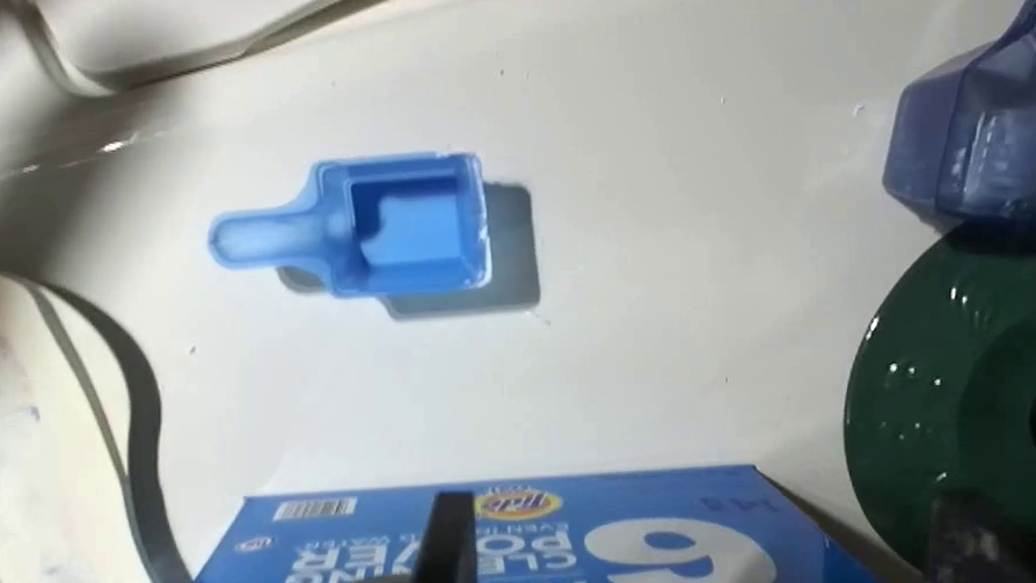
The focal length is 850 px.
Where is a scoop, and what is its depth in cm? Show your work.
Position in the image: (379, 228)
Edge pixels: (210, 235), (486, 220)
Span in pixels = √((486 − 210)² + (235 − 220)²) = 276 px
True span ≈ 12.6 cm
Depth = focal length × true span / span in pixels = 850 × 12.6 / 276 = 38.8 cm
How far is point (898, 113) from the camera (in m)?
0.447
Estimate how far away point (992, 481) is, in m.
0.494
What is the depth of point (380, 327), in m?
0.448
